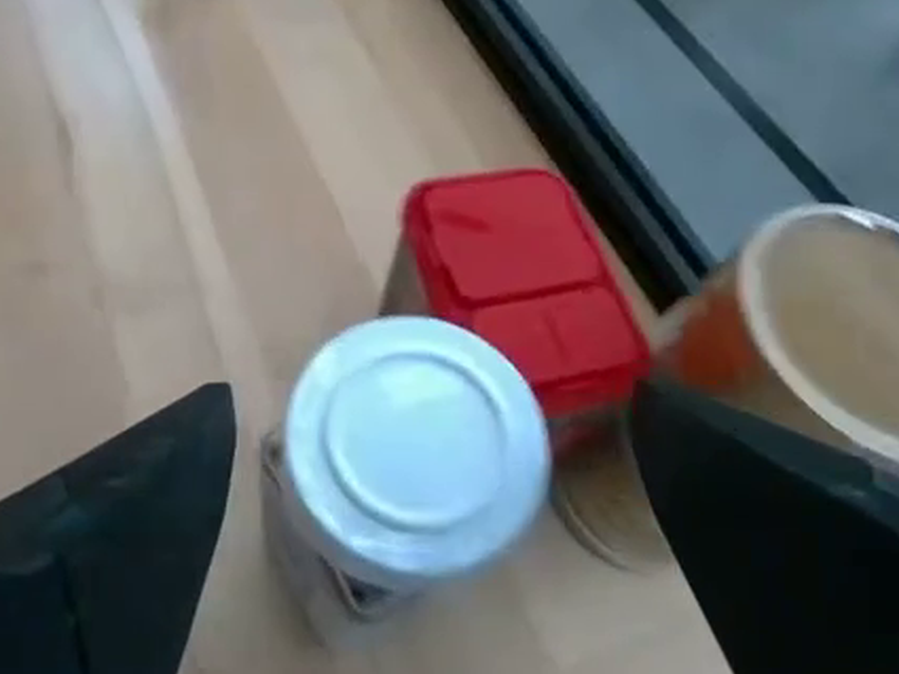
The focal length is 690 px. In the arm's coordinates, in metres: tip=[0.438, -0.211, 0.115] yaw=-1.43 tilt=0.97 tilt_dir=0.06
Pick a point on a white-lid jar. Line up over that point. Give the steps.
White-lid jar: at (415, 442)
Where the gripper would land: (425, 431)
Offset right in the image ≈ -0.001 m
Offset up in the image ≈ -0.002 m
Image right, in the arm's axes = (cos(yaw), sin(yaw)) = (cos(-1.43), sin(-1.43)) = (0.140, -0.990)
Image up, in the arm's axes = (-sin(yaw), cos(yaw)) = (0.990, 0.140)
Move = offset right * image right + offset up * image up = -0.001 * (0.140, -0.990) + (-0.002) * (0.990, 0.140) = (-0.002, 0.001) m
Target = tip + move = (0.438, -0.211) + (-0.002, 0.001) = (0.436, -0.210) m
Distance to move = sqrt((-0.002)^2 + 0.001^2) = 0.002 m
Lined up before moving (within 0.02 m)? 0.002 < 0.02, so yes
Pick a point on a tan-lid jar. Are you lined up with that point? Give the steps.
Tan-lid jar: at (870, 326)
Where the gripper would land: (425, 431)
Offset right in the image ≈ 0.090 m
Offset up in the image ≈ 0.027 m
Image right, in the arm's axes = (cos(yaw), sin(yaw)) = (cos(-1.43), sin(-1.43)) = (0.140, -0.990)
Image up, in the arm's axes = (-sin(yaw), cos(yaw)) = (0.990, 0.140)
Move = offset right * image right + offset up * image up = 0.090 * (0.140, -0.990) + 0.027 * (0.990, 0.140) = (0.039, -0.085) m
Target = tip + move = (0.438, -0.211) + (0.039, -0.085) = (0.477, -0.296) m
Distance to move = sqrt(0.039^2 + (-0.085)^2) = 0.094 m
Lined up (within 0.02 m)? 0.094 >= 0.02, so no
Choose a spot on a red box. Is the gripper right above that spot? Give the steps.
Red box: at (521, 315)
Where the gripper would land: (425, 431)
Offset right in the image ≈ 0.029 m
Offset up in the image ≈ 0.040 m
Image right, in the arm's axes = (cos(yaw), sin(yaw)) = (cos(-1.43), sin(-1.43)) = (0.140, -0.990)
Image up, in the arm's axes = (-sin(yaw), cos(yaw)) = (0.990, 0.140)
Move = offset right * image right + offset up * image up = 0.029 * (0.140, -0.990) + 0.040 * (0.990, 0.140) = (0.044, -0.023) m
Target = tip + move = (0.438, -0.211) + (0.044, -0.023) = (0.482, -0.234) m
Distance to move = sqrt(0.044^2 + (-0.023)^2) = 0.050 m
Lined up (within 0.02 m)? 0.050 >= 0.02, so no
